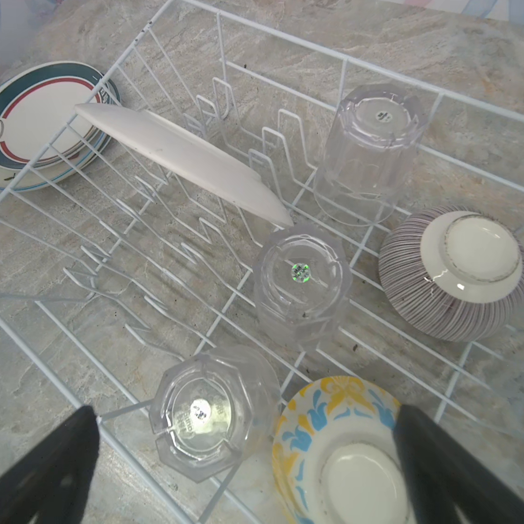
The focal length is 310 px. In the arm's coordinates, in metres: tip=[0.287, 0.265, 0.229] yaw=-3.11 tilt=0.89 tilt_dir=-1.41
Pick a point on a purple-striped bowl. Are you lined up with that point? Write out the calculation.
Purple-striped bowl: pixel (453, 273)
Going straight down, the gripper lands at: (272, 405)
Offset right in the picture ≈ 0.136 m
Offset up in the picture ≈ 0.081 m
Picture right, in the arm's axes = (cos(yaw), sin(yaw)) = (cos(-3.11), sin(-3.11)) = (-1.000, -0.032)
Picture up, in the arm's axes = (-sin(yaw), cos(yaw)) = (0.032, -1.000)
Move = offset right * picture right + offset up * picture up = 0.136 * (-1.000, -0.032) + 0.081 * (0.032, -1.000) = (-0.133, -0.085) m
Target = tip + move = (0.287, 0.265) + (-0.133, -0.085) = (0.154, 0.180) m
Length of the move = sqrt((-0.133)^2 + (-0.085)^2) = 0.158 m
Lined up (within 0.02 m)? 0.158 >= 0.02, so no
